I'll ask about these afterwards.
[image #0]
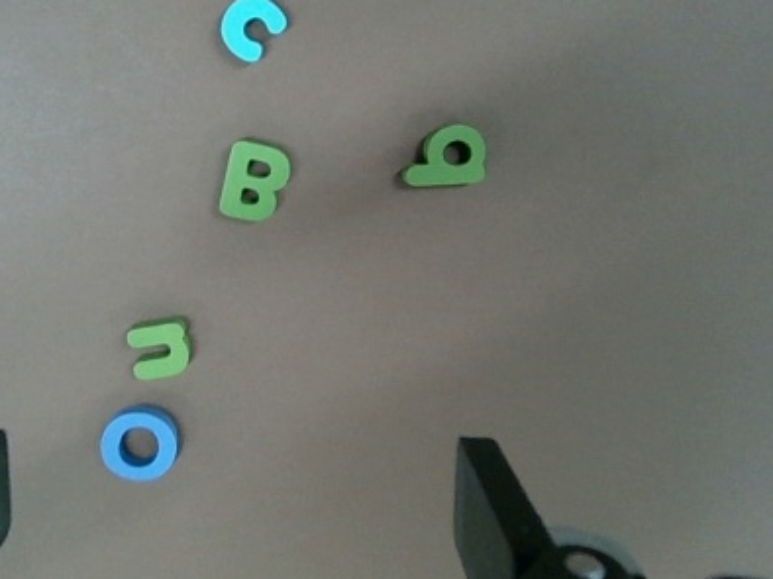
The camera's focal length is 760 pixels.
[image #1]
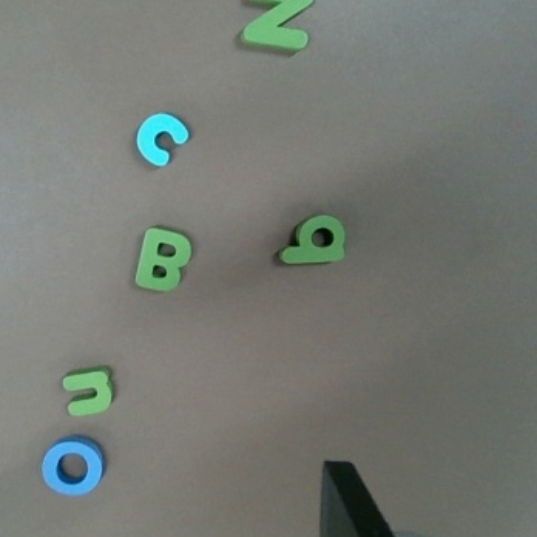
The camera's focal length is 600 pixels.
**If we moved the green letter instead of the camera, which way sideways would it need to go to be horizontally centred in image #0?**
right

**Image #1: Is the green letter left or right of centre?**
left

